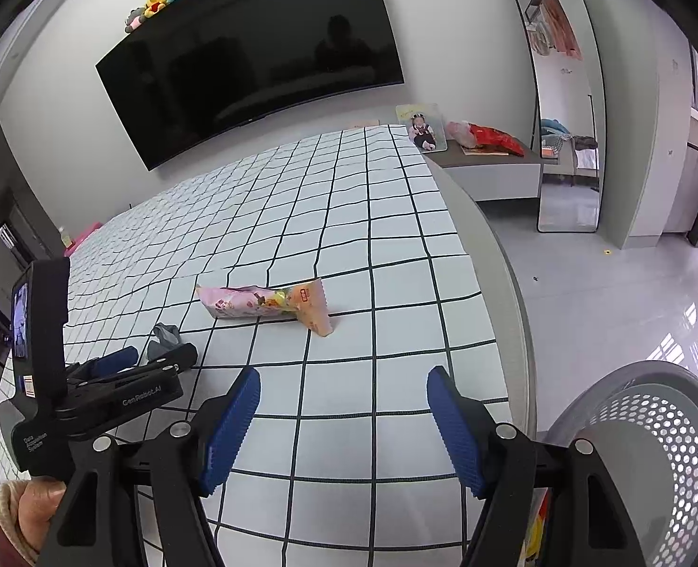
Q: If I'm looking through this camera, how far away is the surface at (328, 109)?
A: 1.168 m
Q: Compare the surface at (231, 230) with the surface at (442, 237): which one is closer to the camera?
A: the surface at (442, 237)
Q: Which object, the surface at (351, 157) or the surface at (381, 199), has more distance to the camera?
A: the surface at (351, 157)
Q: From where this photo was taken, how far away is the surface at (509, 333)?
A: 0.167 m
